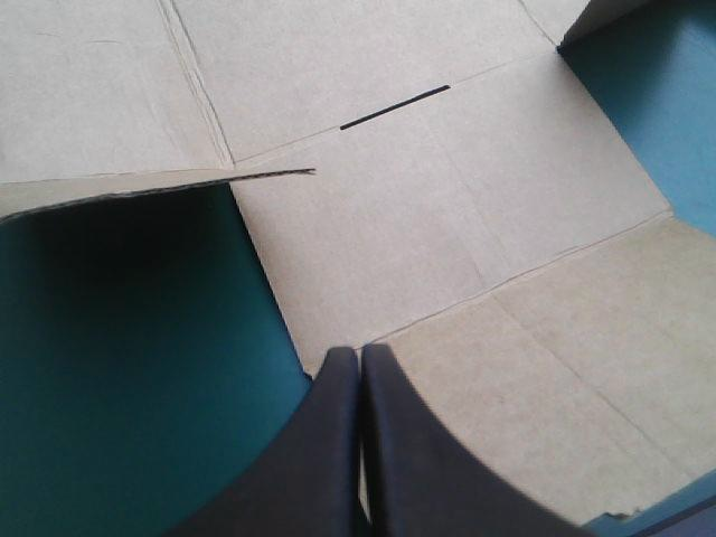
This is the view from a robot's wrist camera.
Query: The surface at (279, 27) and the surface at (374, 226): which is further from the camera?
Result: the surface at (279, 27)
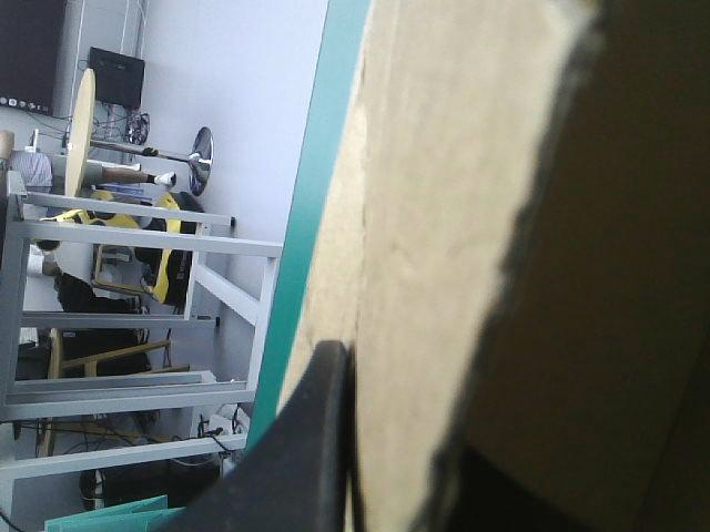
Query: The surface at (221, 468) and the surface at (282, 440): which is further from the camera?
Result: the surface at (221, 468)
